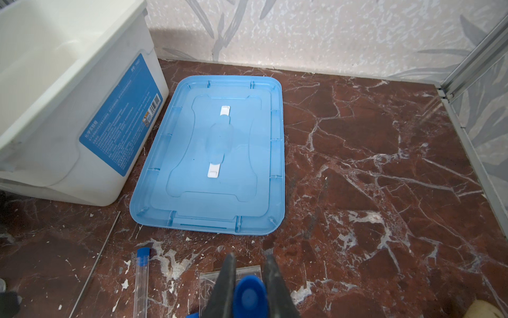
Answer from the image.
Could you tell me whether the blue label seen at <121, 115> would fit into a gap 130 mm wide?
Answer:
Yes
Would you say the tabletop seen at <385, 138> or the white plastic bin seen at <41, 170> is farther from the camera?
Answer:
I think the tabletop.
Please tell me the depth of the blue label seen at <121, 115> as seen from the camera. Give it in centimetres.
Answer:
28.8 cm from the camera.
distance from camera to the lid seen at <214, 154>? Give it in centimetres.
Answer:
Estimated at 33.8 cm.
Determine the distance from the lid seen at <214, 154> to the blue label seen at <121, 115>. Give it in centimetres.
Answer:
Straight line: 16.1 cm.
